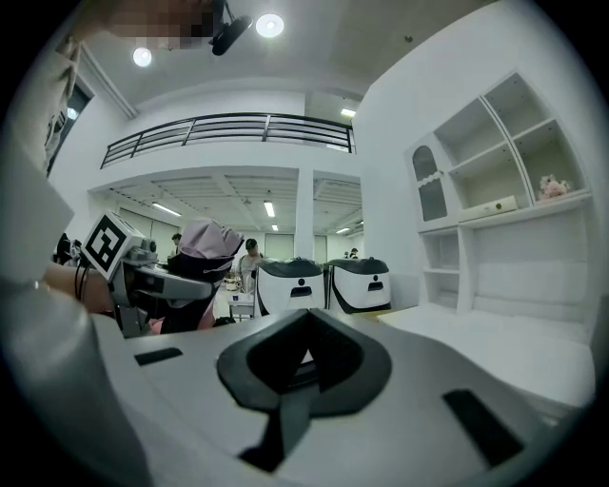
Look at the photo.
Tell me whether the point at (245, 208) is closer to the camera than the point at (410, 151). No.
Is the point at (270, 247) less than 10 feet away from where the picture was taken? No.
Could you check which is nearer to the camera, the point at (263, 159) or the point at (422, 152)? The point at (422, 152).
